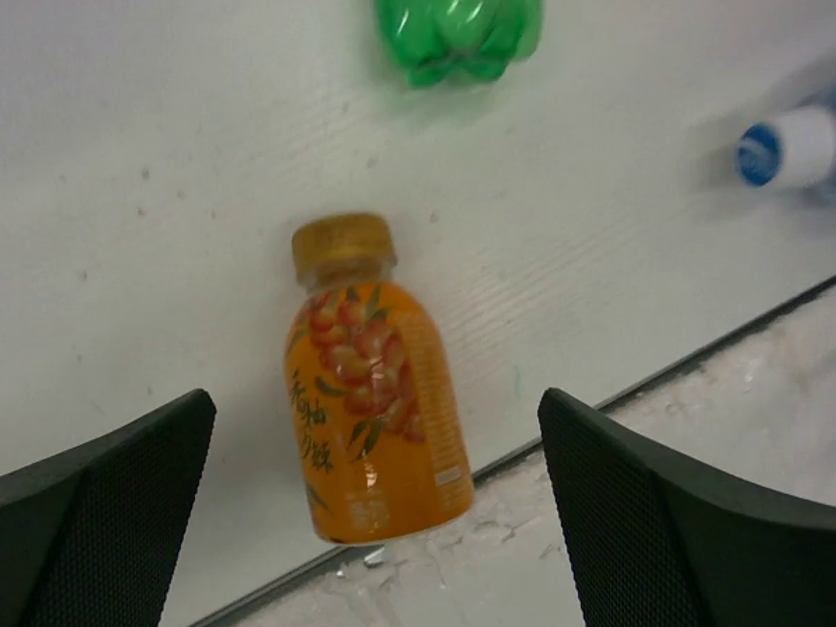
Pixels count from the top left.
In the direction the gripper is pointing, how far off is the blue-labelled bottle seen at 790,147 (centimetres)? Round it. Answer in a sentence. The along-axis distance from the fingertips to the blue-labelled bottle seen at 790,147 works out to 13 cm.
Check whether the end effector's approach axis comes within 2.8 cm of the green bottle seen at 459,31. nope
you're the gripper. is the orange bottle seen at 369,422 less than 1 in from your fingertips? nope
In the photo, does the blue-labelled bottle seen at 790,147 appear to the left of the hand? nope
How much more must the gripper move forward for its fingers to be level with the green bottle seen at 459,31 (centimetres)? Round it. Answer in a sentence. The axial distance from the jaws to the green bottle seen at 459,31 is 12 cm.
